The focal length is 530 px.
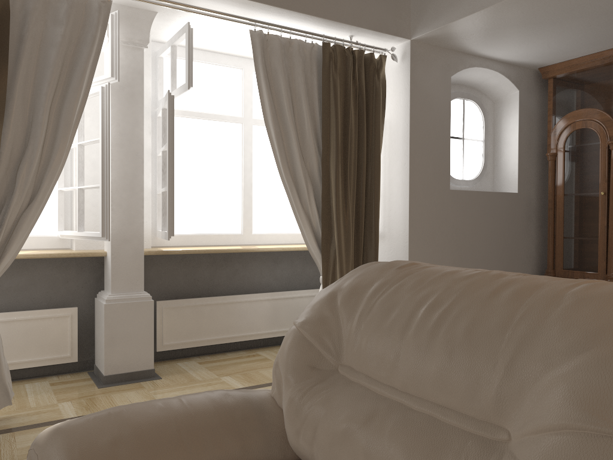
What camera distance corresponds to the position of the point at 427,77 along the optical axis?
3.89m

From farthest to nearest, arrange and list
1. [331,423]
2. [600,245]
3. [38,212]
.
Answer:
[600,245], [38,212], [331,423]

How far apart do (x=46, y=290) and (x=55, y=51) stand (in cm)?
152

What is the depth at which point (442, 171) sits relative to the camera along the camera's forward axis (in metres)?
3.99

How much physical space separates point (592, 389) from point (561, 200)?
4.03 metres

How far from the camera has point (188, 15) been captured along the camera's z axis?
3374mm

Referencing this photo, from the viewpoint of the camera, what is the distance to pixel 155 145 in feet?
12.7

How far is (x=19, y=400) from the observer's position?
9.65ft

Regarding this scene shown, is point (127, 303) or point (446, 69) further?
point (446, 69)

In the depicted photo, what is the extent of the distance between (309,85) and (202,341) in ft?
6.42

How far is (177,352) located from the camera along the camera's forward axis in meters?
3.86

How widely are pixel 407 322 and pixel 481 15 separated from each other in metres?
2.87

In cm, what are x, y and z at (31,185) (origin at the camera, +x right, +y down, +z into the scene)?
(-141, -23, 272)

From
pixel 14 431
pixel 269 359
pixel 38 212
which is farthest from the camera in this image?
pixel 269 359

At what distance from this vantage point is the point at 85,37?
285 centimetres

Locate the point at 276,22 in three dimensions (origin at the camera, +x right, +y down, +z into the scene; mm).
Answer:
(-198, -1359, 3479)

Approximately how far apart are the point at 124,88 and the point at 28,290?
4.61 feet

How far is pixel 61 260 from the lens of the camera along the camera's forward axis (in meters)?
3.45

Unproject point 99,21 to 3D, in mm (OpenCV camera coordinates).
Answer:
(-1110, -1117, 2850)

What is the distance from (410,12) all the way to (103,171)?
2.38 meters

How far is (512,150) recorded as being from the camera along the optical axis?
4.50 meters

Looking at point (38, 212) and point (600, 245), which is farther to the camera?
point (600, 245)

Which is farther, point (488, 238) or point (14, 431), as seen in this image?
point (488, 238)
